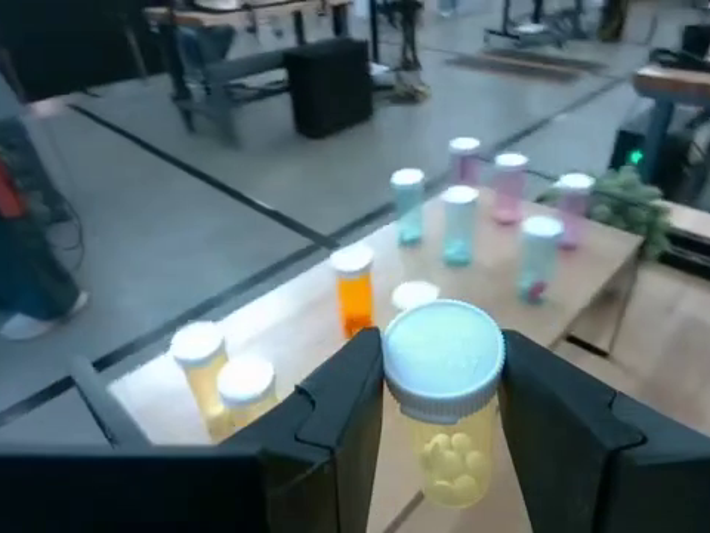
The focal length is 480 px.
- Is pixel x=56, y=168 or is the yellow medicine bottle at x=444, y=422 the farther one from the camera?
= pixel x=56, y=168
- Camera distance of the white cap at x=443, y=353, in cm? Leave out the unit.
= 10
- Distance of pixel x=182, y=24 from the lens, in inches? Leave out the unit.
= 122
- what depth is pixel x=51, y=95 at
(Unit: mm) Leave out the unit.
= 4031
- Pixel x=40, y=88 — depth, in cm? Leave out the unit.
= 397
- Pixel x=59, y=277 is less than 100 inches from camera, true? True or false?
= True
